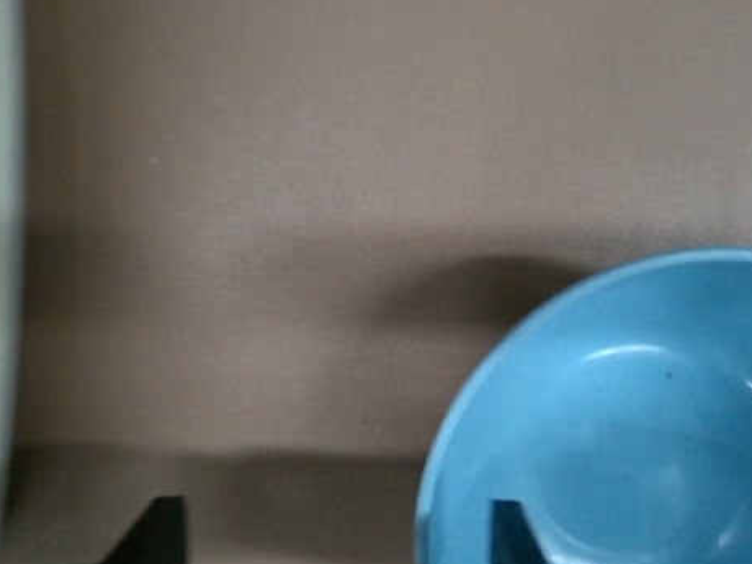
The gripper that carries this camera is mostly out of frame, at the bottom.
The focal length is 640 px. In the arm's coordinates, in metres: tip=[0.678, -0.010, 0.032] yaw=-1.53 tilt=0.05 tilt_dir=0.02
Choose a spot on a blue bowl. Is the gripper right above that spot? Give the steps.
Blue bowl: pixel (682, 430)
Where the gripper would land: (343, 502)
Gap right in the image ~ 0.099 m
Gap up in the image ~ 0.024 m
Image right, in the arm's axes = (cos(yaw), sin(yaw)) = (cos(-1.53), sin(-1.53)) = (0.041, -0.999)
Image up, in the arm's axes = (-sin(yaw), cos(yaw)) = (0.999, 0.041)
Move = gap right * image right + gap up * image up = 0.099 * (0.041, -0.999) + 0.024 * (0.999, 0.041) = (0.028, -0.098) m
New position = tip + move = (0.678, -0.010) + (0.028, -0.098) = (0.706, -0.108) m
Length of the move = sqrt(0.028**2 + (-0.098)**2) = 0.102 m
Lined up (within 0.02 m)? 0.102 >= 0.02, so no
